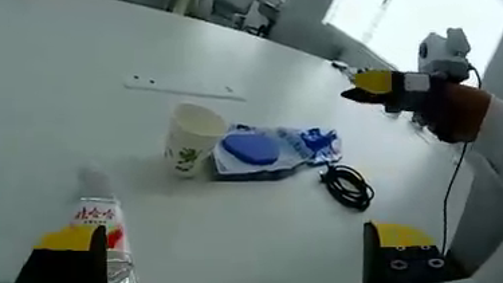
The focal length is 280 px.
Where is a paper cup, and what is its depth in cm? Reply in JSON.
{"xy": [183, 138], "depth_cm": 33.1}
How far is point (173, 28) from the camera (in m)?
0.904
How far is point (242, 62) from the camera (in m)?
0.901
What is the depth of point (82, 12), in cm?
70.1
